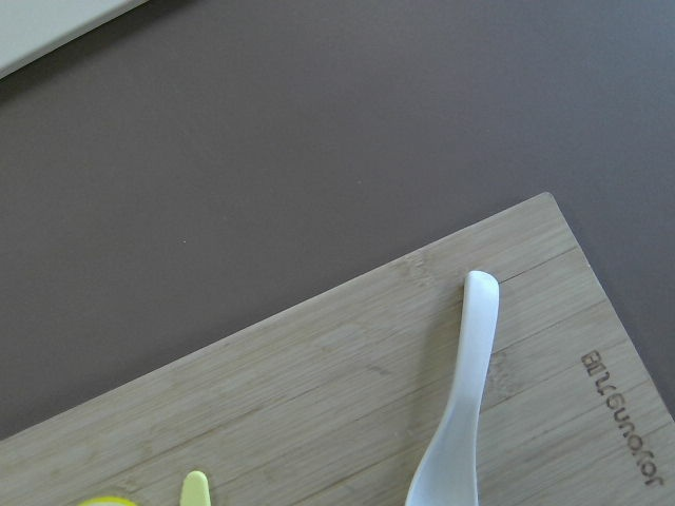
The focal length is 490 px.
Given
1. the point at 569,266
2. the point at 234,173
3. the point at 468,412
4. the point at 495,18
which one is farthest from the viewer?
the point at 495,18

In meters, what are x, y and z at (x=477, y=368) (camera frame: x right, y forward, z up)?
(0.065, 0.230, -0.053)

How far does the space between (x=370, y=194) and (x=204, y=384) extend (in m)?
0.14

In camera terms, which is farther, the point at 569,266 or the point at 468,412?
the point at 569,266

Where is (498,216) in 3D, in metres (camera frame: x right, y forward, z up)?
(0.086, 0.264, 0.021)

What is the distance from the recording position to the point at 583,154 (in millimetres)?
286

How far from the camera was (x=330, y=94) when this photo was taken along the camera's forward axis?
29.0 cm

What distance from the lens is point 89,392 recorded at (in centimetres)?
25.6

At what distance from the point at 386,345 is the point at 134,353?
133mm

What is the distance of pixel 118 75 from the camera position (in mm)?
288

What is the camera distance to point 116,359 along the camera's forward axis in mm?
259

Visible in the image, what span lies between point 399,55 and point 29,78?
0.22m

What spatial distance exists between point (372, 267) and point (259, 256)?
63mm

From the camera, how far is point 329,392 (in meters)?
0.24

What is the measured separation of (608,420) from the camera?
0.24 m

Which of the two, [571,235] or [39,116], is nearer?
[571,235]

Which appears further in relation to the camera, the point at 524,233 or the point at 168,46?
the point at 168,46

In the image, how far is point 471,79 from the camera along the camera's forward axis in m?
0.29

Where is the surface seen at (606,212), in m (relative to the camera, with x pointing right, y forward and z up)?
(0.154, 0.280, 0.025)

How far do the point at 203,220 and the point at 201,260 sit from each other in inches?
0.90

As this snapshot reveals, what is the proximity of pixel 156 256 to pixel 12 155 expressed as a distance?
104 mm

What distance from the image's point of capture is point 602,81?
295mm

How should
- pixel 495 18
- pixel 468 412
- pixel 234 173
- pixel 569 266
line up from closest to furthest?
pixel 468 412 → pixel 569 266 → pixel 234 173 → pixel 495 18
